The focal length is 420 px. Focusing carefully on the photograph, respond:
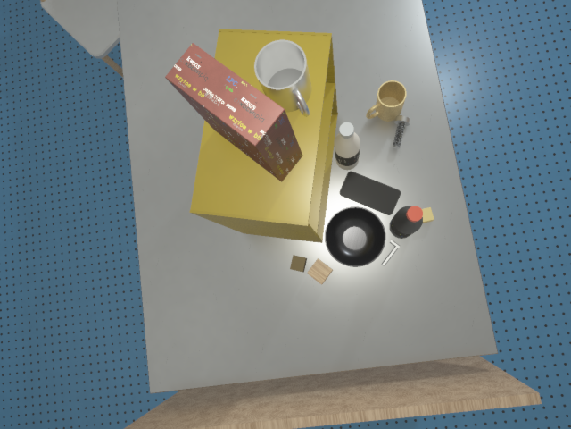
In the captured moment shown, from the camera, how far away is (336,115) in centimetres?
112.3

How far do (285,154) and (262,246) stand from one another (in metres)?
0.500

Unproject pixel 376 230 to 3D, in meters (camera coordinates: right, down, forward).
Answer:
(0.228, 0.039, 1.049)

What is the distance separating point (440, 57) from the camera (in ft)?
6.494

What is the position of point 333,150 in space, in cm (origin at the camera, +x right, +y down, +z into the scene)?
(12.6, -16.8, 111.1)

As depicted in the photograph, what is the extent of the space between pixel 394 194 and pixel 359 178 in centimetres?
9.9

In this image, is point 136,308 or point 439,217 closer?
point 439,217

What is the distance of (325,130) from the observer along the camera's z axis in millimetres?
925

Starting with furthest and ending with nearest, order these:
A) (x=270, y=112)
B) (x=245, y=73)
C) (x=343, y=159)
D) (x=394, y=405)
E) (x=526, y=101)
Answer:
1. (x=526, y=101)
2. (x=343, y=159)
3. (x=394, y=405)
4. (x=245, y=73)
5. (x=270, y=112)

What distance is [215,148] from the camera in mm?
755

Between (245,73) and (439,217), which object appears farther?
(439,217)

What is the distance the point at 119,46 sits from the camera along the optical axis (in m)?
2.250

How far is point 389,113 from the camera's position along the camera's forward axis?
1.055m

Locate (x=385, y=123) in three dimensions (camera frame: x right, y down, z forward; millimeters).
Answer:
(263, -237, 1105)

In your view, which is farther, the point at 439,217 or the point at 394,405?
the point at 439,217

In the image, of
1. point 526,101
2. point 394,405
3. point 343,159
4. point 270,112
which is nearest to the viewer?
point 270,112

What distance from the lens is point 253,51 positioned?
2.527 feet

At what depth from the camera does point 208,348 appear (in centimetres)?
109.2

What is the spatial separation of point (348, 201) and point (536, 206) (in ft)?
3.865

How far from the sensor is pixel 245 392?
3.784 ft

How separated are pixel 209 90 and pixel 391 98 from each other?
2.279 ft

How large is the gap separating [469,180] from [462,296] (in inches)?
39.76

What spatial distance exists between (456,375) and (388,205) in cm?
44.3
